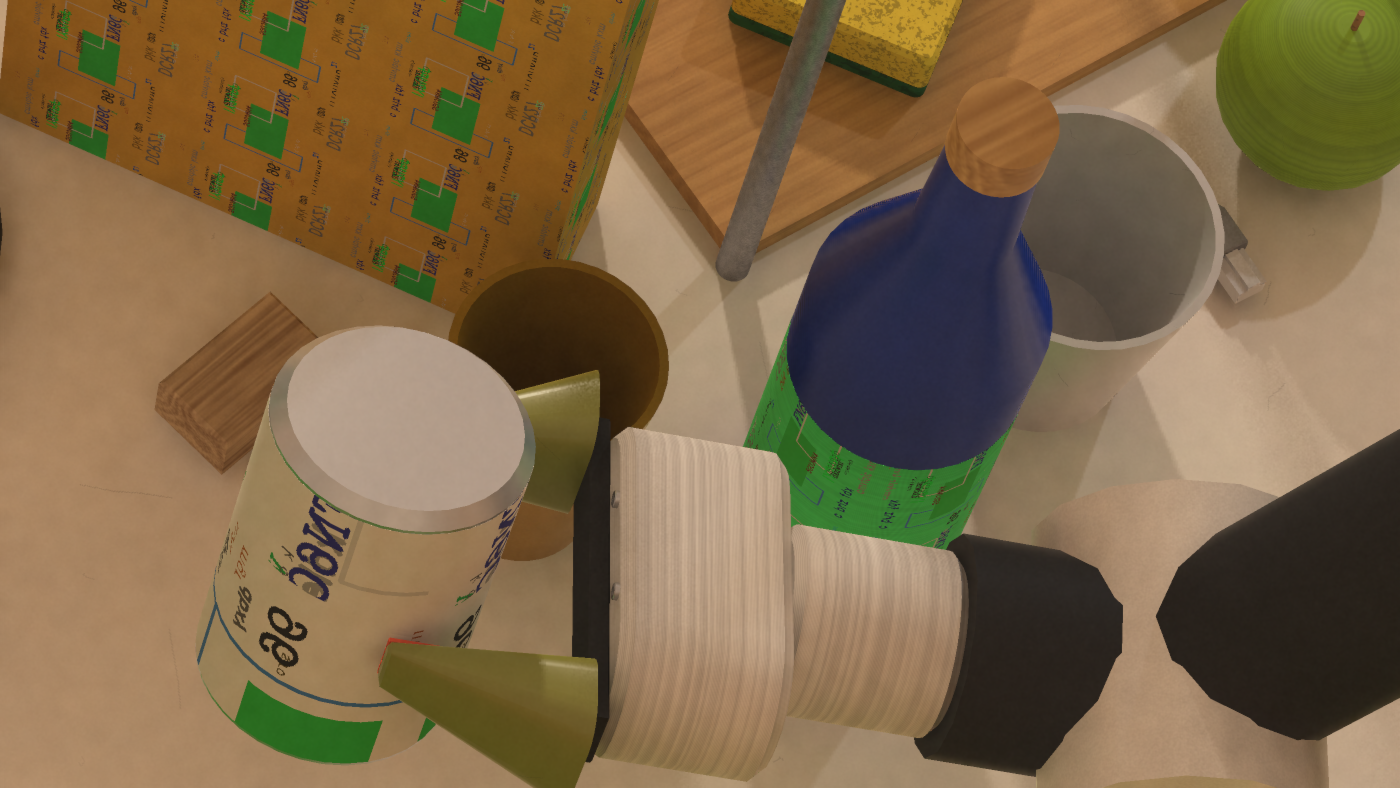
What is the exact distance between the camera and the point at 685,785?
1817 millimetres

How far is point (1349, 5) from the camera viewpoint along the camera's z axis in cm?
190.7

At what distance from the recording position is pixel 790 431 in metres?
1.733

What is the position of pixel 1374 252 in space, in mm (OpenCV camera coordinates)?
(235, -49, 1948)

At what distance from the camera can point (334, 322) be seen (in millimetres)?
1871

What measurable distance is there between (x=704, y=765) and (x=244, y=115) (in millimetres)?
372

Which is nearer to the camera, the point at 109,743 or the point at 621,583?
the point at 621,583

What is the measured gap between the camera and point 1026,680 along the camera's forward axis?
5.107 feet

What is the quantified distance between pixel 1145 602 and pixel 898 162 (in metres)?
0.386

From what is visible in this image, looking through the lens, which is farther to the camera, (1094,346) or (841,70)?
(841,70)

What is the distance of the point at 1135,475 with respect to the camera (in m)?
1.894

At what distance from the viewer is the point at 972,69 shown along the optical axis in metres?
1.944

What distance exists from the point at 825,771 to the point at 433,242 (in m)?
0.217

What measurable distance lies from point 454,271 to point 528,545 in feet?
0.319

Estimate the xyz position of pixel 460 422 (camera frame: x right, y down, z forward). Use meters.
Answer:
(-0.065, 0.008, 1.517)

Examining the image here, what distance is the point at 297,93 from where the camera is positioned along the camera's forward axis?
1797 millimetres
